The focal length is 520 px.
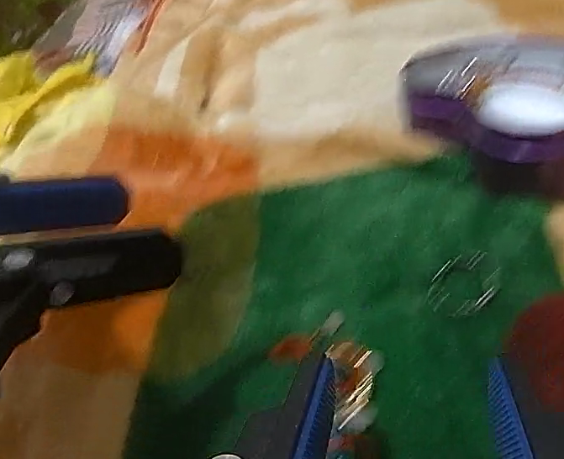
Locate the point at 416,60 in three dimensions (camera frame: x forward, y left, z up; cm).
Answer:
(23.6, -6.2, 8.2)

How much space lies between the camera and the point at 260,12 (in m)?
0.39

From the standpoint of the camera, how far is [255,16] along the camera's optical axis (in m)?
0.39

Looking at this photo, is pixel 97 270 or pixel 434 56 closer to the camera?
pixel 97 270

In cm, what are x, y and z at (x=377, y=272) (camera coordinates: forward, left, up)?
(18.8, -3.5, -1.6)

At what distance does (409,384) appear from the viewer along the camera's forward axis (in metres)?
0.15

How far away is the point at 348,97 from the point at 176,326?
0.16 m

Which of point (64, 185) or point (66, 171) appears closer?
point (64, 185)

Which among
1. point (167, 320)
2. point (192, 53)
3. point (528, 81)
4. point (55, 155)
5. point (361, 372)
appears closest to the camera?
point (361, 372)

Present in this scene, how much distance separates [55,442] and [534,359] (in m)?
0.16

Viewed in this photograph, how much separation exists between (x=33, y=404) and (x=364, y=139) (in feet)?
0.60

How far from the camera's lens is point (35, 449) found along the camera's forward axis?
16.0 centimetres

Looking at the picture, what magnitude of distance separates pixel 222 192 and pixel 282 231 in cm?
4.5

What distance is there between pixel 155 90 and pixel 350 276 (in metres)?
0.22

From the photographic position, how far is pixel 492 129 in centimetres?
18.0

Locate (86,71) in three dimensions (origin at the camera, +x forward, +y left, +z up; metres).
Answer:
(0.698, 0.295, 0.224)

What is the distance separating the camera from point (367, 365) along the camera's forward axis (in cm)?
16.2

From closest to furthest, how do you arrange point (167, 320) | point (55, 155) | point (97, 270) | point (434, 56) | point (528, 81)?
point (97, 270), point (167, 320), point (528, 81), point (434, 56), point (55, 155)

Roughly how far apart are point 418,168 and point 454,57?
0.214 feet

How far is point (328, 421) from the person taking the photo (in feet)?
0.34

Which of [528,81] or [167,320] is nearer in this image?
[167,320]

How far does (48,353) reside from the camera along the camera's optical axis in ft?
0.60

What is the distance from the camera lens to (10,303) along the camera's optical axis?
10.4 centimetres
